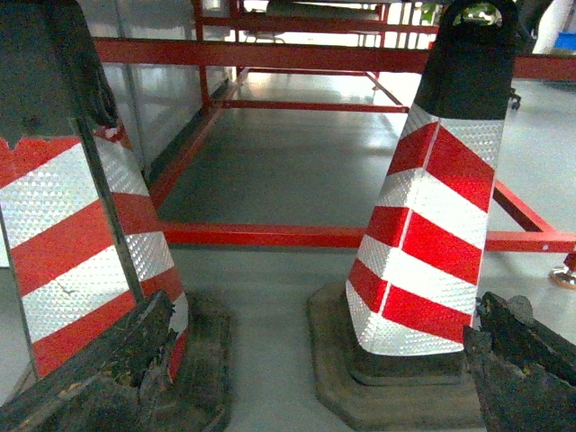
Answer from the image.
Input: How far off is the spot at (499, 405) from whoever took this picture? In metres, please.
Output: 0.085 m from the camera.
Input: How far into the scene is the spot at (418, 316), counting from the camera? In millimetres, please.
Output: Close to 608 mm.
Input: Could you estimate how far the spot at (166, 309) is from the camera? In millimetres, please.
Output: I'd estimate 124 mm.
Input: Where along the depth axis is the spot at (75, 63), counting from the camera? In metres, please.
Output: About 0.391 m.
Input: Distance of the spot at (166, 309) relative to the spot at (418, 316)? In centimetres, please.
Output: ~55.8 cm
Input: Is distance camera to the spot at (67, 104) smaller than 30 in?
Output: yep
